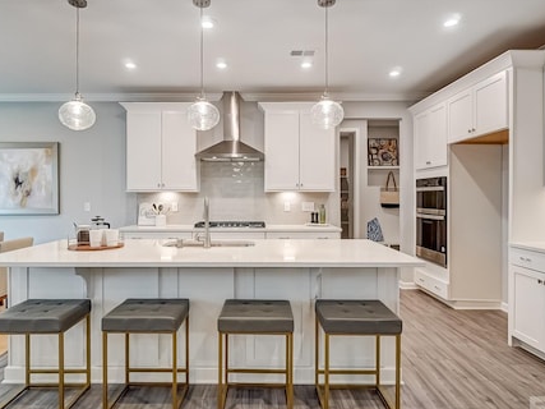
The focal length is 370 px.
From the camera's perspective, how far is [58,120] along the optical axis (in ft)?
16.7

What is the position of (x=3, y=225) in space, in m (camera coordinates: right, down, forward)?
(-3.86, 0.30, 5.12)

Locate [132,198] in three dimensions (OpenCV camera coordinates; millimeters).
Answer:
(-1999, -81, 5170)

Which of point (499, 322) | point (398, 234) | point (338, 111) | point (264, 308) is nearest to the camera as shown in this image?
point (264, 308)

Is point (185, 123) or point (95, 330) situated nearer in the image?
point (95, 330)

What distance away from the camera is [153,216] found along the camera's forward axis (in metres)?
4.94

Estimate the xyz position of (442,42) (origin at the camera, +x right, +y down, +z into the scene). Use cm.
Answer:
(158, -152, 357)

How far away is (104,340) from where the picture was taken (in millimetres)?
2056

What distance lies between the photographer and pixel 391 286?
2578 mm

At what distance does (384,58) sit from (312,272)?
2.58 m

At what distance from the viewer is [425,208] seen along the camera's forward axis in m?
4.76

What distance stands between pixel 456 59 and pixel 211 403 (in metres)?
4.00

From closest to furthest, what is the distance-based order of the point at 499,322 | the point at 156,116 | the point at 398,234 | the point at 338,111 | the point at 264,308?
the point at 264,308
the point at 338,111
the point at 499,322
the point at 156,116
the point at 398,234

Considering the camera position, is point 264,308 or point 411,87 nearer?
point 264,308

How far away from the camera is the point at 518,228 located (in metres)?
3.29

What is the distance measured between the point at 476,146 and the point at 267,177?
8.04 ft

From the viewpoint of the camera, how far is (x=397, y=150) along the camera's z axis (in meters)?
6.12

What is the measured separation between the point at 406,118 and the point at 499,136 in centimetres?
164

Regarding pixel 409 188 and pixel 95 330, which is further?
pixel 409 188

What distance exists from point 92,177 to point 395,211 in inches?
179

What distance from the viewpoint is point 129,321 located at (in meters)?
2.05

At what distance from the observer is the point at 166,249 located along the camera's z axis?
8.63ft

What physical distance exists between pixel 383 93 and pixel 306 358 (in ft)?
12.8
